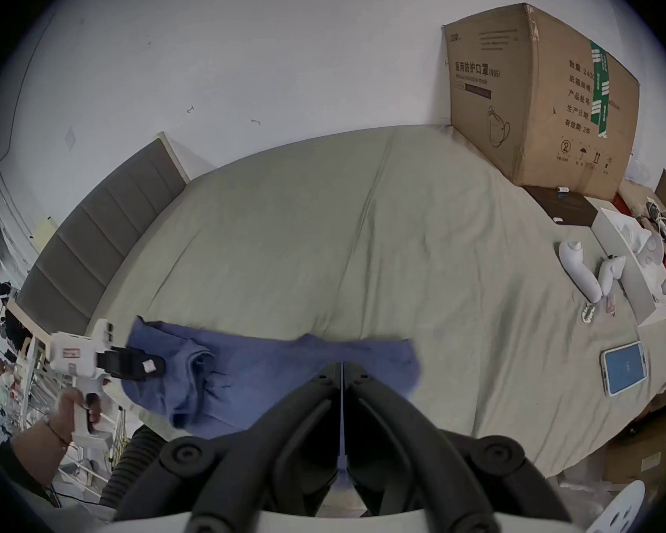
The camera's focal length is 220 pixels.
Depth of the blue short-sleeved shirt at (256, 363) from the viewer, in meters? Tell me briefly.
About 0.272 meters from the camera.
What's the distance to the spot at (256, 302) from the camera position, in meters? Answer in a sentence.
It's roughly 0.354 meters from the lens.
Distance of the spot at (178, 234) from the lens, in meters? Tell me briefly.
0.629 meters or so.
